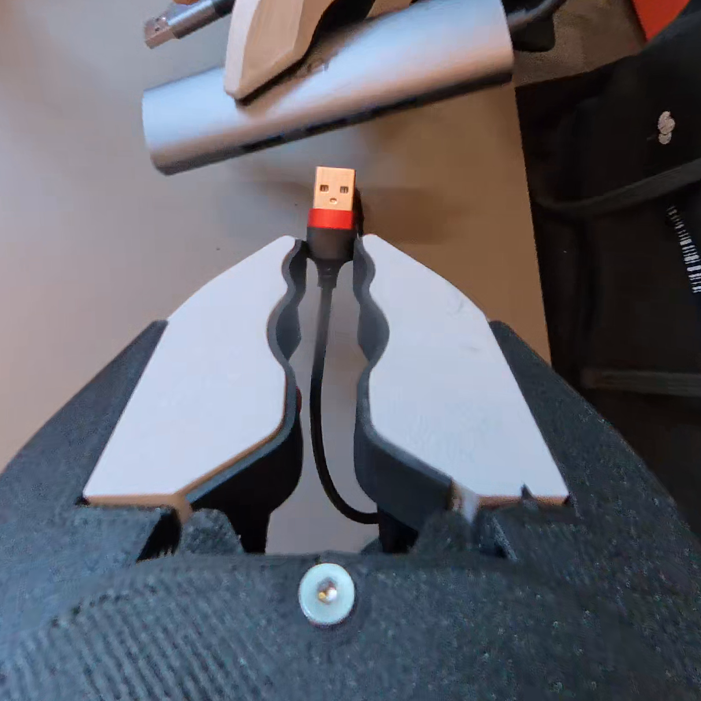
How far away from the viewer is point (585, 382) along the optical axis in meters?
0.288

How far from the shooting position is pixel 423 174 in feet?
0.846

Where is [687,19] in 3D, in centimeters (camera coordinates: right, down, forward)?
(20.1, -19.9, 25.6)

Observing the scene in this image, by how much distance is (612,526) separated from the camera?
0.066 m

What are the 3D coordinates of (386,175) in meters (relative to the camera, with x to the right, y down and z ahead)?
(0.020, -0.099, 0.248)

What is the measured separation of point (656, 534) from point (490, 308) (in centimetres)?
22.0

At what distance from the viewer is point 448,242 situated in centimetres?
26.4

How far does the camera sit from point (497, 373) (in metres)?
0.086

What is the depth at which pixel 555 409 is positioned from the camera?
81 millimetres

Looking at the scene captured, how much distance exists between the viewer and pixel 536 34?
37.1 centimetres

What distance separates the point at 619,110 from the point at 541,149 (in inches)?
1.92

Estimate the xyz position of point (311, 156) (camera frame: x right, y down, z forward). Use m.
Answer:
(-0.020, -0.103, 0.229)

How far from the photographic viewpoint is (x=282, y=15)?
0.110m

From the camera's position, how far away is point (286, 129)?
0.420 feet

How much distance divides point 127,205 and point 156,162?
0.211 ft
